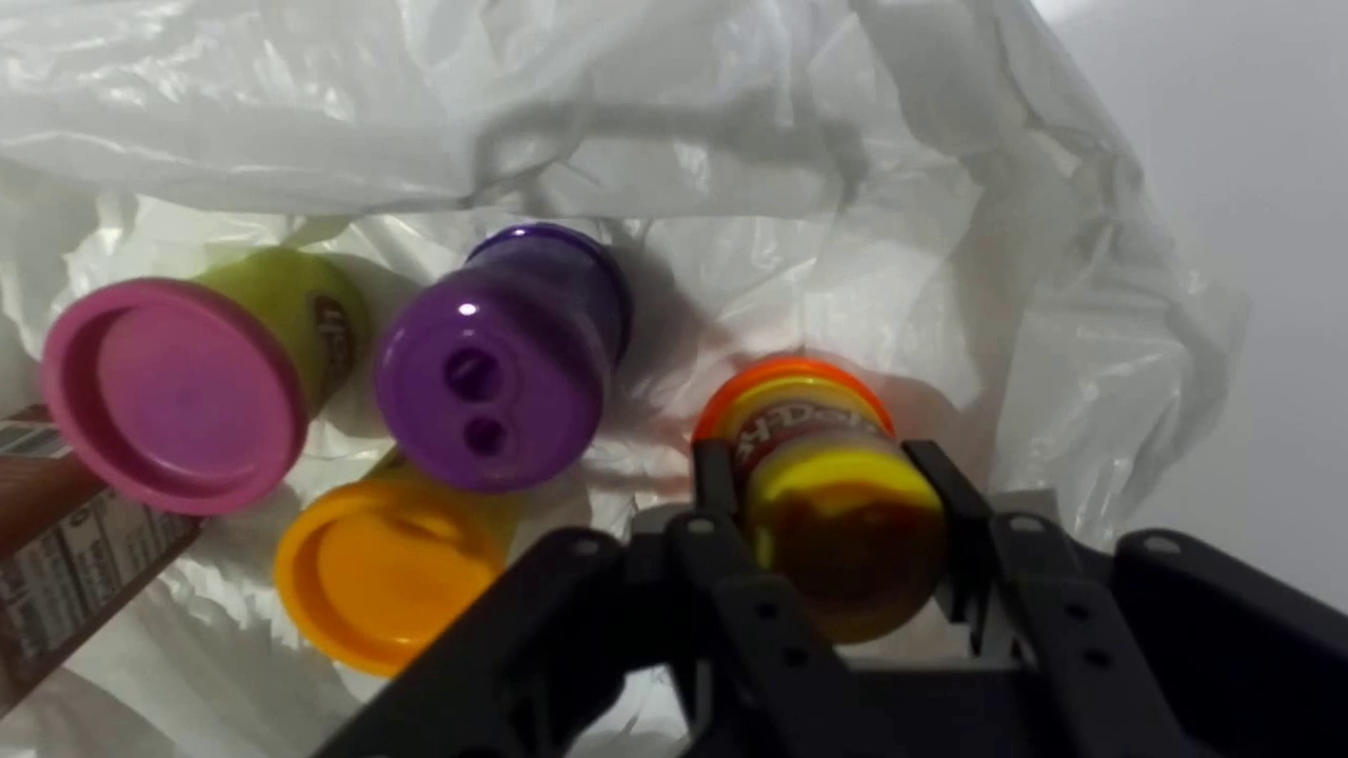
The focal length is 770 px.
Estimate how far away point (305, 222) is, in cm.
18.5
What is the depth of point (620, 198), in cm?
16.1
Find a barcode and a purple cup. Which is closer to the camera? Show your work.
Barcode: at (30, 440), depth ≈ 18.9 cm
Purple cup: at (502, 345), depth ≈ 14.2 cm
Comparison: 14.2 < 18.9
Answer: purple cup
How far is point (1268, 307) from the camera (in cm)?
19.0
